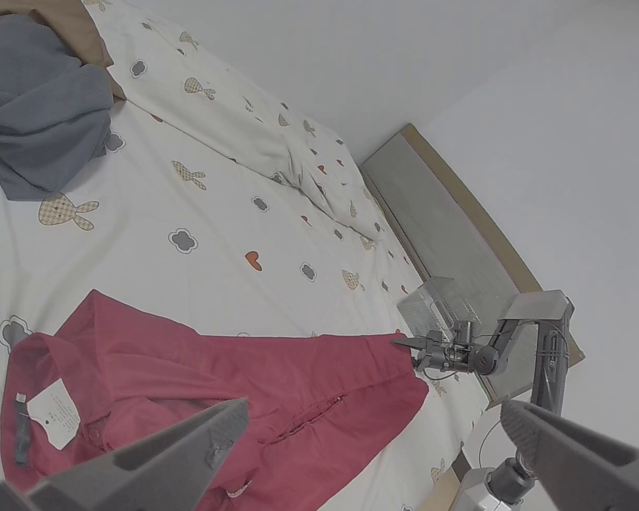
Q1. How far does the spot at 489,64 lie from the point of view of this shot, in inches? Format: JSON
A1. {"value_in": 46.2}

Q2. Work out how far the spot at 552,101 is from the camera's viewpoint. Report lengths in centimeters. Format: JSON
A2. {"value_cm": 100.3}

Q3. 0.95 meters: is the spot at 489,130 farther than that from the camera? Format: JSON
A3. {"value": true}

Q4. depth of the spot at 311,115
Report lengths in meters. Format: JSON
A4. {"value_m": 1.228}

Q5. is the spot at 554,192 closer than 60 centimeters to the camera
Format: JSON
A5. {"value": false}

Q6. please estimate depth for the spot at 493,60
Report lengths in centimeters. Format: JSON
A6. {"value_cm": 115.5}

